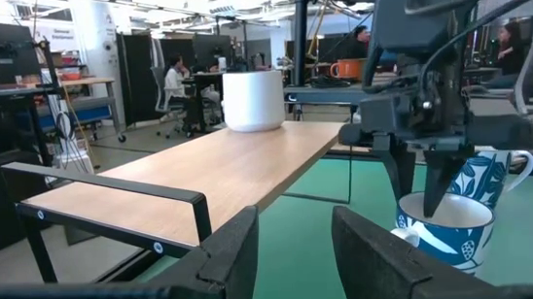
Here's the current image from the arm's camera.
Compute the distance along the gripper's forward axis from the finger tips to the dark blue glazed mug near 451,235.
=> Still 5.2 inches.
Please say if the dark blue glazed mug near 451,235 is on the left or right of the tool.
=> Confirmed: right.
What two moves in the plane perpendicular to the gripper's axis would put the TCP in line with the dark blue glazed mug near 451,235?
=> Shift 5.7 inches to the right and 3.6 inches down.
